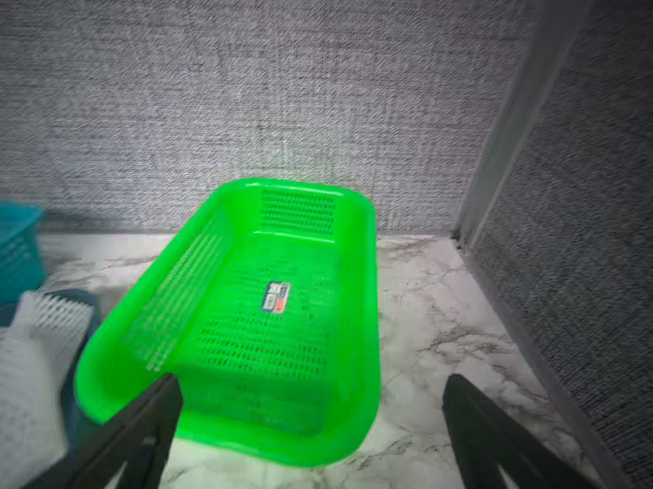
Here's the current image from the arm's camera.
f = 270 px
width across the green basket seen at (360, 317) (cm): 26.3
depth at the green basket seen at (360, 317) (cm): 29.9
